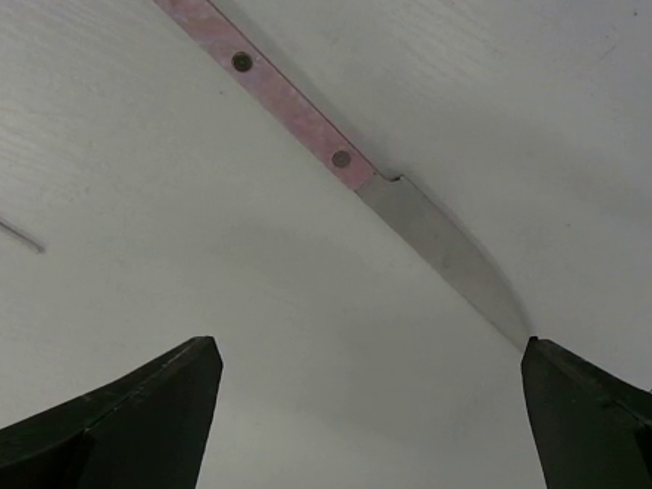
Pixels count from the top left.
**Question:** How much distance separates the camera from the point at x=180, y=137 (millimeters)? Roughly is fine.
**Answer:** 206mm.

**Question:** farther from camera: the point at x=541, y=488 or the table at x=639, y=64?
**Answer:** The point at x=541, y=488.

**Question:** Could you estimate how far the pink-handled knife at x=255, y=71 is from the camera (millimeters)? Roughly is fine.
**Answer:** 195mm.

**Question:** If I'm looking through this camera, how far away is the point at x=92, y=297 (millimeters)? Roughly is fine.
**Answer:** 232mm.

